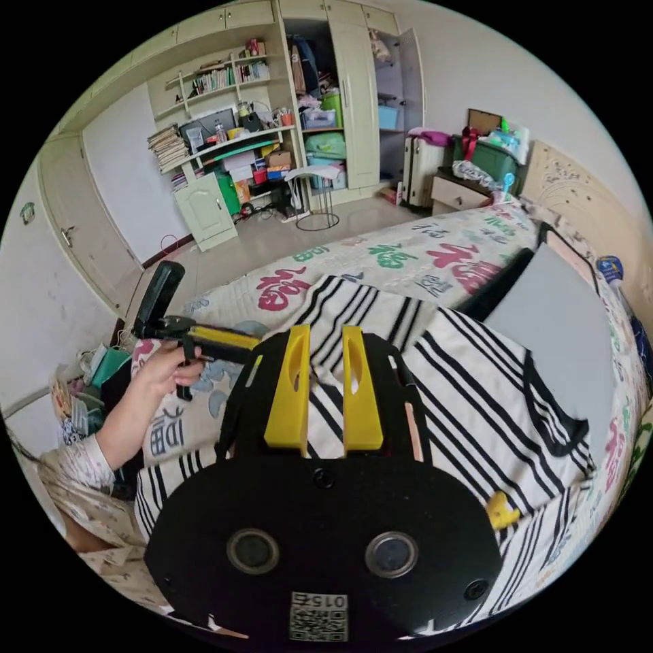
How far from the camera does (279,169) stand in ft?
6.14

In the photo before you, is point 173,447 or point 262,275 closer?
point 173,447

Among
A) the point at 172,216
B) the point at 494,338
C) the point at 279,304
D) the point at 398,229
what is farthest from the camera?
the point at 172,216

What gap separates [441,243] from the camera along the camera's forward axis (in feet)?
1.88

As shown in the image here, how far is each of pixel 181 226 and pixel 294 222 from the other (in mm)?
1860

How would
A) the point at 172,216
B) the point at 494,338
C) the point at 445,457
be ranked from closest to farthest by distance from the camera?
the point at 445,457 → the point at 494,338 → the point at 172,216

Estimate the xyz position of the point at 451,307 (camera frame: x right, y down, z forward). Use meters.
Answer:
(0.289, -0.063, 0.385)

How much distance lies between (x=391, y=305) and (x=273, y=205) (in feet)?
10.18

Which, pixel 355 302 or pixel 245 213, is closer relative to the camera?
pixel 355 302

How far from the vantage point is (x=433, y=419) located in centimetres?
24.7

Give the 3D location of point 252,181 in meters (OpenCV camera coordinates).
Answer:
(-1.066, -2.187, 2.135)

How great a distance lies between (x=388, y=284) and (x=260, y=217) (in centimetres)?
302.9

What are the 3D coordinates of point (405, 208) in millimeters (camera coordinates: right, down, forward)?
(1162, -1852, 2343)

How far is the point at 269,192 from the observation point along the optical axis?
2343 mm

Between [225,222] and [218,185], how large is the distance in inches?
20.44

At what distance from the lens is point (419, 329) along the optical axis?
34.0 cm

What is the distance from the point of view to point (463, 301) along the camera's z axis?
39.2 cm

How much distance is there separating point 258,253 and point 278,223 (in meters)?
0.76

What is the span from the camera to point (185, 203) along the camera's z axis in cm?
163.1

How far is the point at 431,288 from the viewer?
43.2 centimetres

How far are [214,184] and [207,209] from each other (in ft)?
1.06

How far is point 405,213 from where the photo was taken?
7.352ft

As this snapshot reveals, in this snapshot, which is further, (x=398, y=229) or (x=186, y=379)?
(x=398, y=229)
